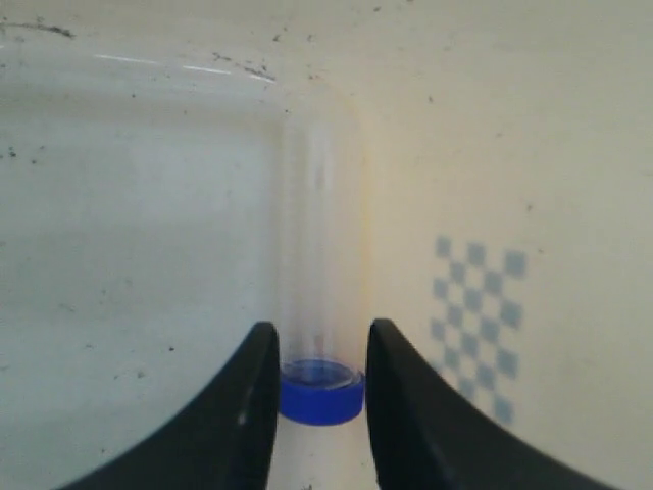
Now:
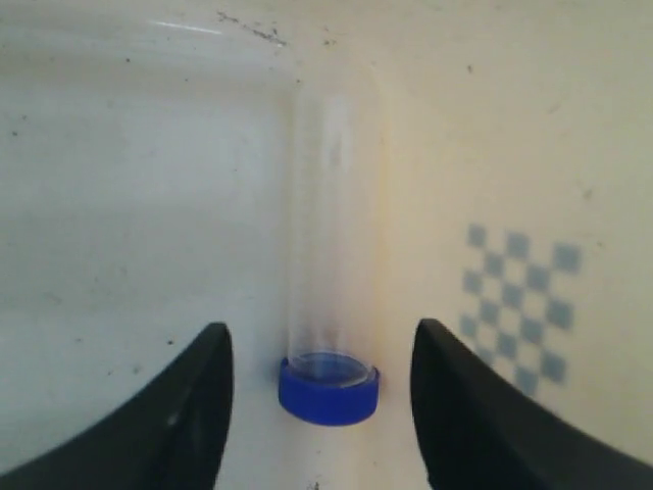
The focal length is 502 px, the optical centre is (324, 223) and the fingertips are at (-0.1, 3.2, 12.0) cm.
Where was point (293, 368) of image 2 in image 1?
[284, 374]
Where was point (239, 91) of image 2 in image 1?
[232, 121]
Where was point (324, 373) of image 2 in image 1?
[314, 377]
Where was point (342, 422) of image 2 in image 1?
[331, 422]
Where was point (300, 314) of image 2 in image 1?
[291, 323]
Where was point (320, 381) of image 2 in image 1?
[312, 384]
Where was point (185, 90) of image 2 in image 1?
[184, 121]
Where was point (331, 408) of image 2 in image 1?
[321, 409]
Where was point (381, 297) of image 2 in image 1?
[365, 306]
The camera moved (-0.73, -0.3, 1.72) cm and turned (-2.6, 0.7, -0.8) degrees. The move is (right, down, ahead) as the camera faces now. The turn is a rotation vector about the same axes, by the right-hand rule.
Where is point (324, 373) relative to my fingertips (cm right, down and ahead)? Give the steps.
Same point in image 1: (314, 377)
Lens distortion: small
Without the rotation = (314, 377) rotated by (2.6, -0.7, 0.8) degrees = (306, 352)
Disparity in y = 352 − 373 = -21 px
Pixels from centre = 352 − 223 = 129 px
Depth = (focal length × move down − pixels from centre × move ahead) ÷ disparity = (502 × (-0.3) − 129 × 1.72) ÷ (-21) = (-150.6 − 221.88) ÷ (-21) = -372.48 ÷ (-21) = 17.7 cm
Right of the camera = (x − centre x) × depth ÷ focal length = (324 − 324) × 17.7 ÷ 502 = 0.0 cm
Down from the camera = (y − centre y) × depth ÷ focal length = (373 − 223) × 17.7 ÷ 502 = 5.3 cm
From the fingertips = (right, down, depth) − fingertips = (0.0, 5.3, 17.7) − (-0.1, 3.2, 12.0) = (0.1, 2.1, 5.7) cm
Between the fingers? no
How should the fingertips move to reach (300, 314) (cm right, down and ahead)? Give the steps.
Same point in image 1: (291, 323)
Lens distortion: small
Without the rotation = (291, 323) rotated by (2.6, -0.7, 0.8) degrees = (284, 299)
Disparity in x = 284 − 300 = -16 px
Pixels from centre = 284 − 324 = -40 px
Depth = (focal length × move right − pixels from centre × move ahead) ÷ disparity = (502 × (-0.73) − (-40) × 1.72) ÷ (-16) = (-366.46 − (-68.8)) ÷ (-16) = -297.66 ÷ (-16) = 18.6 cm
Right of the camera = (x − centre x) × depth ÷ focal length = (300 − 324) × 18.6 ÷ 502 = -0.9 cm
Down from the camera = (y − centre y) × depth ÷ focal length = (314 − 223) × 18.6 ÷ 502 = 3.4 cm
From the fingertips = (right, down, depth) − fingertips = (-0.9, 3.4, 18.6) − (-0.1, 3.2, 12.0) = (-0.8, 0.2, 6.6) cm
Between the fingers? no
